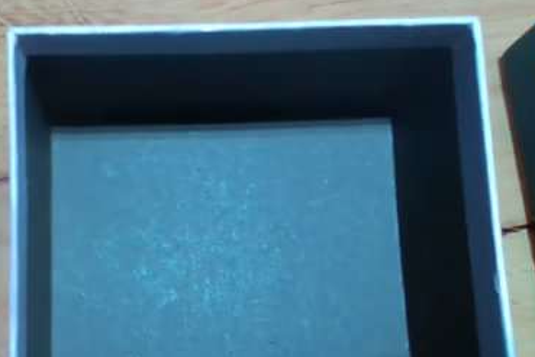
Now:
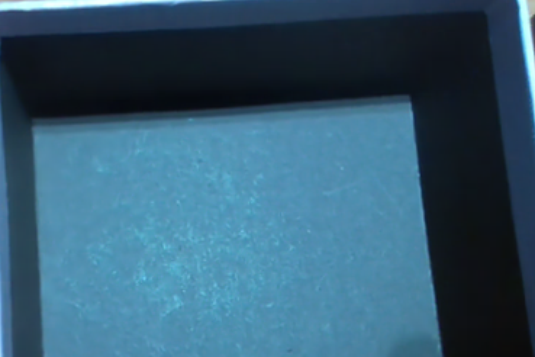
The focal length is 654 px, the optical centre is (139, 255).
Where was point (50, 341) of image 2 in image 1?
[58, 325]
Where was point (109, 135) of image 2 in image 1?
[118, 144]
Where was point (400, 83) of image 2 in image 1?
[377, 107]
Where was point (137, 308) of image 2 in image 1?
[137, 299]
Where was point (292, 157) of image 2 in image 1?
[281, 170]
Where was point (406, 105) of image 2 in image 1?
[386, 127]
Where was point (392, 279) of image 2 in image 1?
[367, 282]
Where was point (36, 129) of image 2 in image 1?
[55, 137]
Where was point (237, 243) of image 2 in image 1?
[228, 244]
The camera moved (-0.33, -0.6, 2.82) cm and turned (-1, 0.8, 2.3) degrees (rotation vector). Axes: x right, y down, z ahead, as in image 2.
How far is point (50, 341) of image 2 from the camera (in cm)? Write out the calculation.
In image 1: (58, 325)
Lens distortion: small
Corrected for the turn = (58, 325) rotated by (1, -0.8, -2.3) degrees = (52, 317)
Shift in y = 317 − 341 = -24 px
Pixels from centre = 317 − 255 = 62 px
Depth = (focal length × move down − pixels from centre × move ahead) / shift = (654 × (-0.6) − 62 × 2.82) / (-24) = (-392.4 − 174.84) / (-24) = -567.24 / (-24) = 23.6 cm
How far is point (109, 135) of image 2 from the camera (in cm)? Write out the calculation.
In image 1: (118, 144)
Lens distortion: small
Corrected for the turn = (118, 144) rotated by (1, -0.8, -2.3) degrees = (104, 133)
Shift in x = 104 − 109 = -5 px, too small to triangulate
Estimated depth ≈ 24.2 cm
